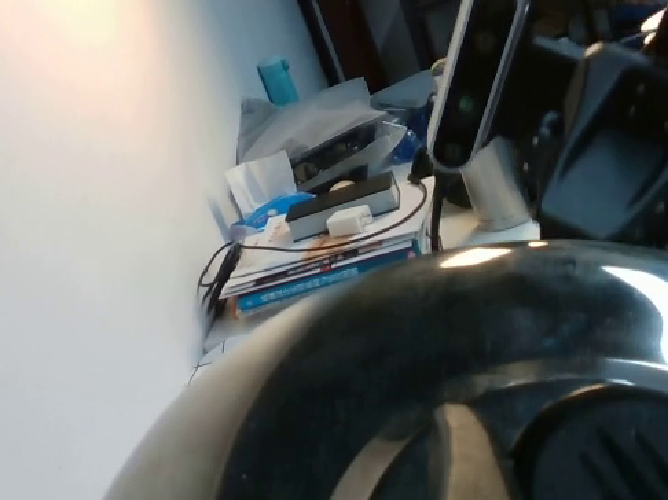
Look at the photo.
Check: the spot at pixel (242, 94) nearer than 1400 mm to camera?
Nope.
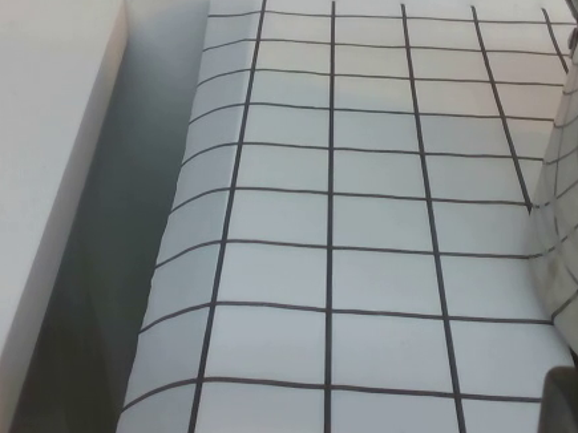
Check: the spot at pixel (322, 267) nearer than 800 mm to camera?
Yep.
